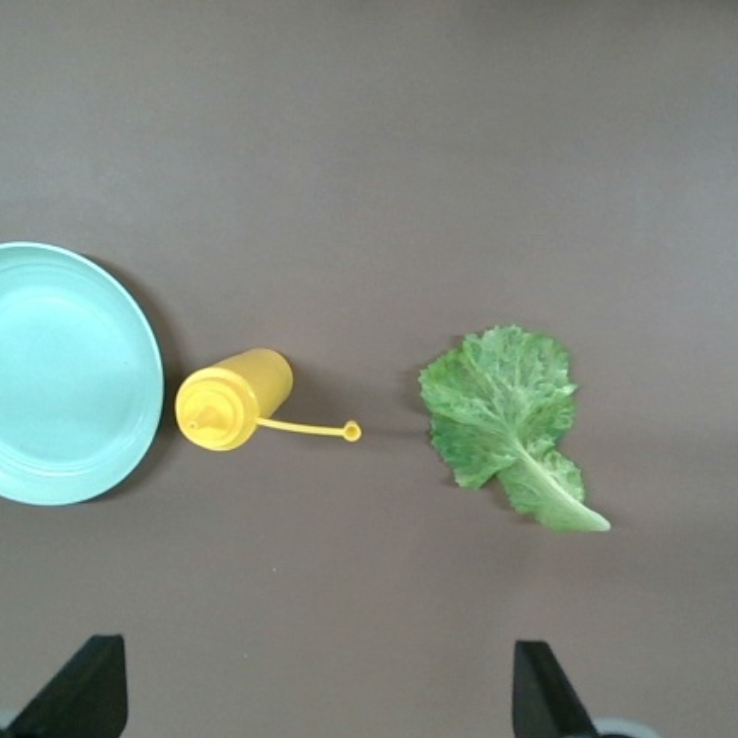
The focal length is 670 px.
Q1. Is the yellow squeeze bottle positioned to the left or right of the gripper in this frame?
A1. left

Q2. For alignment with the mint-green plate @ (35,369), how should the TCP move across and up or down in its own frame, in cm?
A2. 24.7 centimeters left and 5.3 centimeters up

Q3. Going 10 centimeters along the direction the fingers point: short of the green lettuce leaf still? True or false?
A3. true

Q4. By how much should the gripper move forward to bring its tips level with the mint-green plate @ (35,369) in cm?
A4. 36.2 centimeters

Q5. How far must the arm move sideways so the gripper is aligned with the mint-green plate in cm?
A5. 24.7 centimeters left

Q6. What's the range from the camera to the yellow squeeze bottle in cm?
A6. 36.3 centimeters

